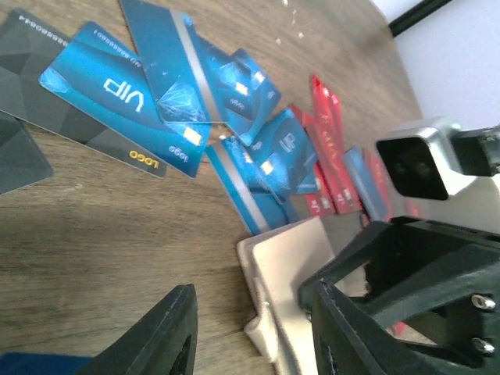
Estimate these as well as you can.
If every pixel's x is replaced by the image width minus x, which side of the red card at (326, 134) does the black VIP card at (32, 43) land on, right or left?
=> Right.
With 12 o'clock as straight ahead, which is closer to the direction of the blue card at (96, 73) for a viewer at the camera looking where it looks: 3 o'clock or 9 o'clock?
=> 9 o'clock.
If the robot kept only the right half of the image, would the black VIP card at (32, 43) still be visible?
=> No.
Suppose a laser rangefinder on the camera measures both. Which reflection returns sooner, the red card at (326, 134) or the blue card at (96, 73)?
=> The blue card.
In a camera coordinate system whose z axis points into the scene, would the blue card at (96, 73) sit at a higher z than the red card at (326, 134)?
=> No.
